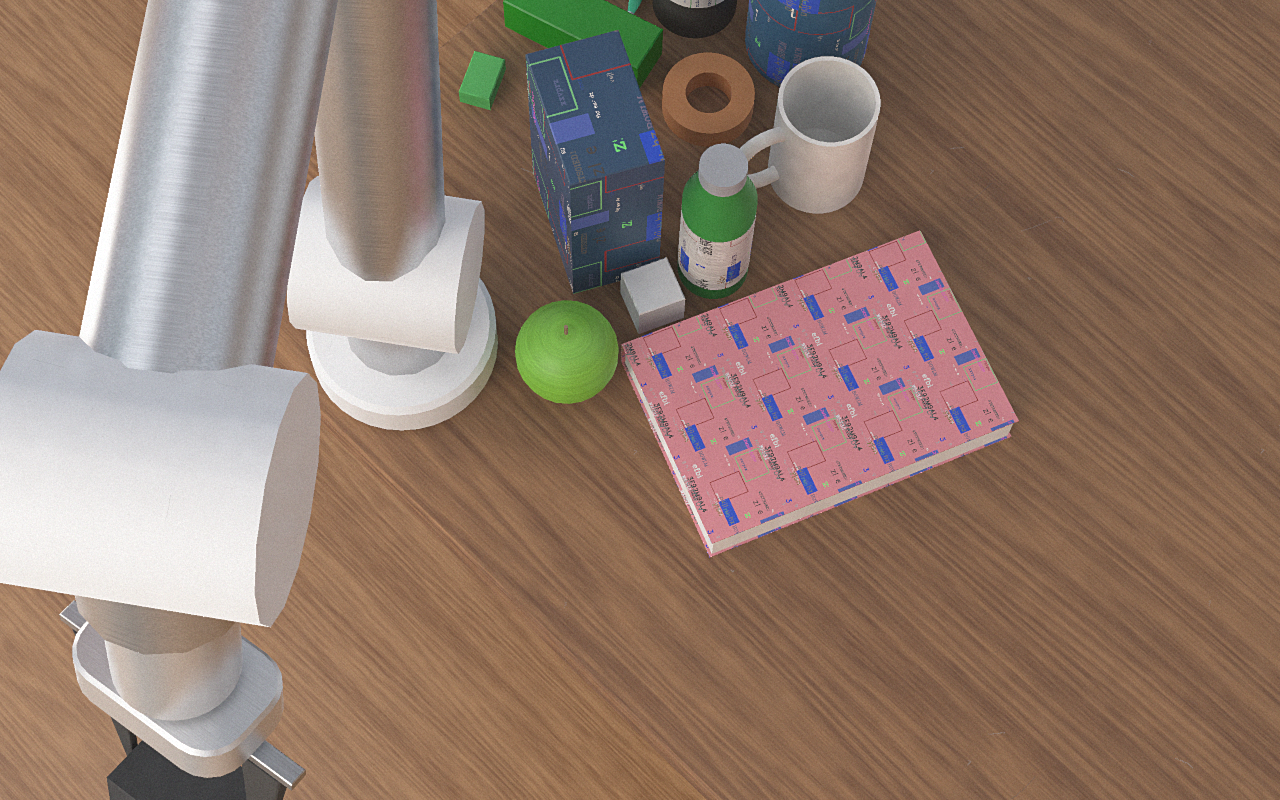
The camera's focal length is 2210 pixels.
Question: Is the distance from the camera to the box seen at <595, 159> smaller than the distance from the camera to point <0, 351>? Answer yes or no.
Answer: Yes

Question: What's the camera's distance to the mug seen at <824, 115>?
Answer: 5.0 feet

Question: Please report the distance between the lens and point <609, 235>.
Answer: 4.6 feet

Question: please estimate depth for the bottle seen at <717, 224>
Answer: 4.5 feet

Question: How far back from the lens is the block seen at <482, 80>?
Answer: 5.0 feet

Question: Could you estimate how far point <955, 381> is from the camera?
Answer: 4.7 feet

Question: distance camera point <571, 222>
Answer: 4.5 feet

